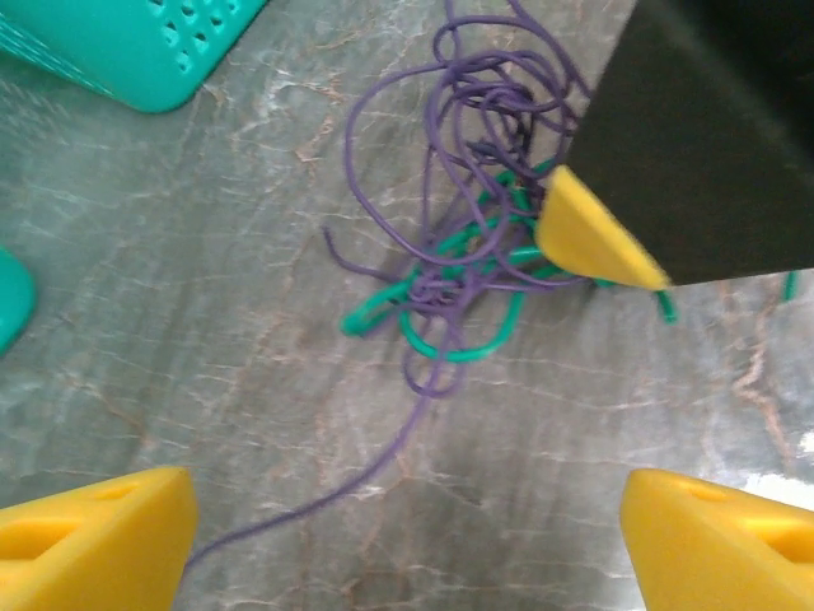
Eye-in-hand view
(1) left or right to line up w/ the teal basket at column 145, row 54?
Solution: left
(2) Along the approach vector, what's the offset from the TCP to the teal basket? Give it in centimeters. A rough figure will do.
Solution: 11
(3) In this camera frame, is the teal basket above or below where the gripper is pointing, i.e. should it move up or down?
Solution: up
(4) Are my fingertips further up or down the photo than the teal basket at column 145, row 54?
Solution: down
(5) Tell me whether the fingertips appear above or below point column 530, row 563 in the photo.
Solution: above
